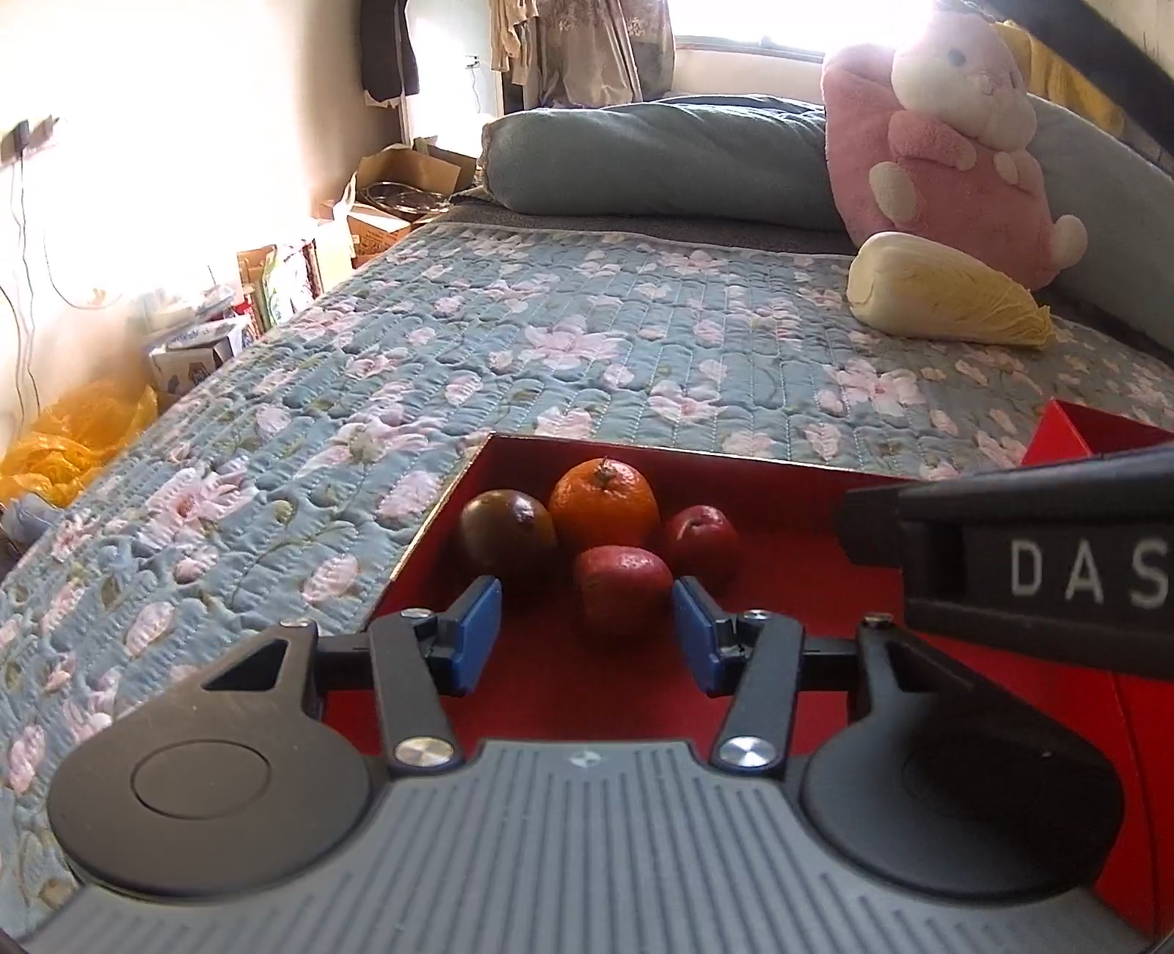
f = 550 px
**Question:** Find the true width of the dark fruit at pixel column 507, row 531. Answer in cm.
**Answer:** Roughly 3.2 cm.

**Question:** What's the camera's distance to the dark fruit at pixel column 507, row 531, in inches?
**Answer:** Roughly 6.9 in.

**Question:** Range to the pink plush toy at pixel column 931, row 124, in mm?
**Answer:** Roughly 400 mm.

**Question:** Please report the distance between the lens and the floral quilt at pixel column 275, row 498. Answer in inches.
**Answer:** Roughly 9.2 in.

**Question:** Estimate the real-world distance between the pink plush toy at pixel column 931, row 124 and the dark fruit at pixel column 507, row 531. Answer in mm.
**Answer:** Roughly 574 mm.

